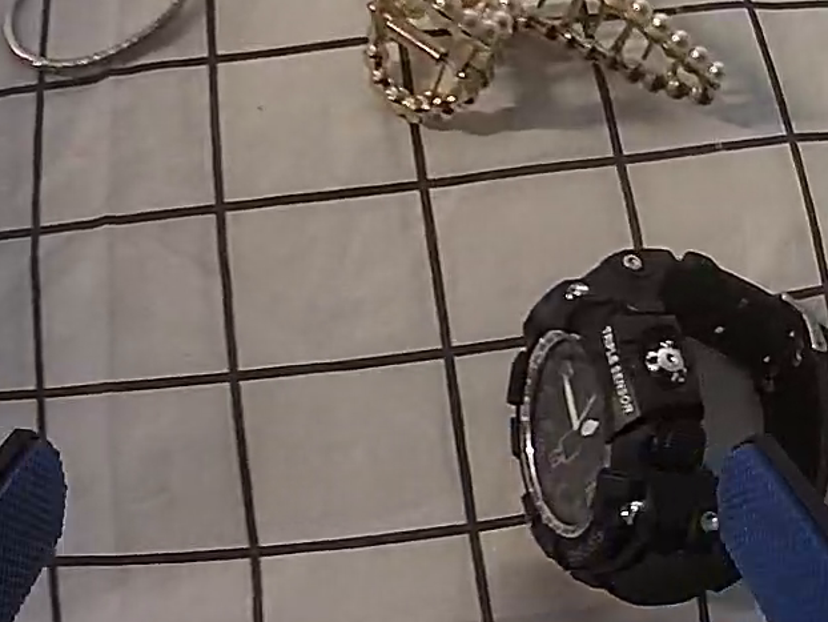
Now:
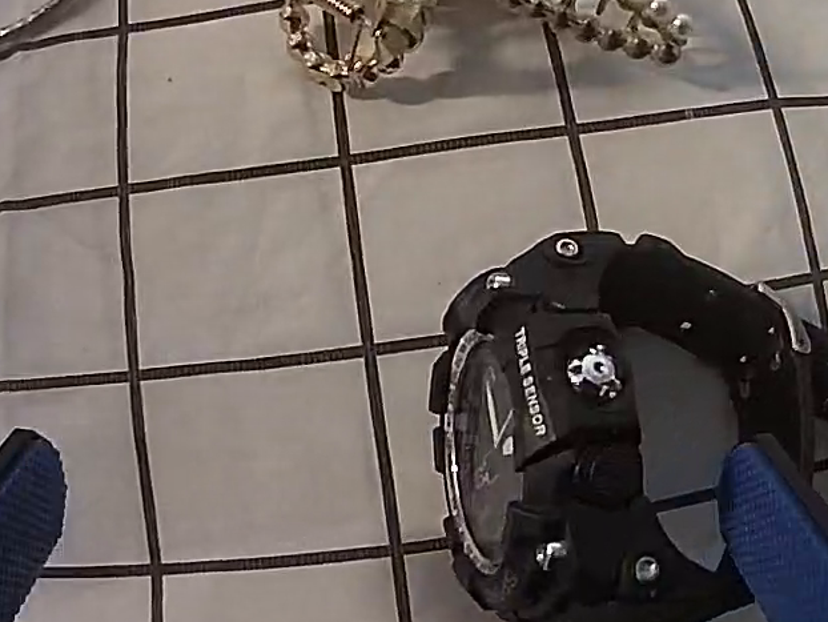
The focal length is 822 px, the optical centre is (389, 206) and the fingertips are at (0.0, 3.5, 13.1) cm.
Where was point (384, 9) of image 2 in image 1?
[469, 54]
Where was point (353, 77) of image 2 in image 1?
[432, 111]
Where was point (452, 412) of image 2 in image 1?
[528, 404]
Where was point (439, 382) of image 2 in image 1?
[518, 378]
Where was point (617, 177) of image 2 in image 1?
[657, 201]
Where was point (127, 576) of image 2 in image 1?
[228, 558]
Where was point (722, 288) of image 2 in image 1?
[752, 297]
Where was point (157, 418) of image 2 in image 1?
[255, 415]
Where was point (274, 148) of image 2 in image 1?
[360, 172]
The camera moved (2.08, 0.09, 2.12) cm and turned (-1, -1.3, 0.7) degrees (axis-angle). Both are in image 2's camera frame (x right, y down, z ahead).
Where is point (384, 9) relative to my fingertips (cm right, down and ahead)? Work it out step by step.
Same point in image 1: (469, 54)
Lens distortion: small
Without the rotation = (469, 54) rotated by (1, 1.3, -0.7) degrees = (486, 38)
Shift in x = 486 - 384 = 102 px
Pixels from centre = 486 - 389 = 97 px
Depth = (focal length * move right - pixels from centre * move ahead) / shift = (822 * 2.08 - 97 * 2.12) / 102 = (1709.76 - 205.64) / 102 = 1504.12 / 102 = 14.7 cm
Right of the camera = (x - centre x) * depth / focal length = (384 - 389) * 14.7 / 822 = -0.1 cm
Down from the camera = (y - centre y) * depth / focal length = (9 - 206) * 14.7 / 822 = -3.5 cm
From the fingertips = (right, down, depth) - fingertips = (-0.1, -3.5, 14.7) - (0.0, 3.5, 13.1) = (-0.1, -7.0, 1.6) cm
Would closing now pinch that exact spot? no
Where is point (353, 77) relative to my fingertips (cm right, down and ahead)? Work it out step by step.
Same point in image 1: (432, 111)
Lens distortion: small
Without the rotation = (432, 111) rotated by (1, 1.3, -0.7) degrees = (450, 96)
Shift in x = 450 - 353 = 97 px
Pixels from centre = 450 - 389 = 61 px
Depth = (focal length * move right - pixels from centre * move ahead) / shift = (822 * 2.08 - 61 * 2.12) / 97 = (1709.76 - 129.32) / 97 = 1580.44 / 97 = 16.3 cm
Right of the camera = (x - centre x) * depth / focal length = (353 - 389) * 16.3 / 822 = -0.7 cm
Down from the camera = (y - centre y) * depth / focal length = (77 - 206) * 16.3 / 822 = -2.6 cm
From the fingertips = (right, down, depth) - fingertips = (-0.7, -2.6, 16.3) - (0.0, 3.5, 13.1) = (-0.7, -6.1, 3.2) cm
Would closing now pinch that exact spot? no
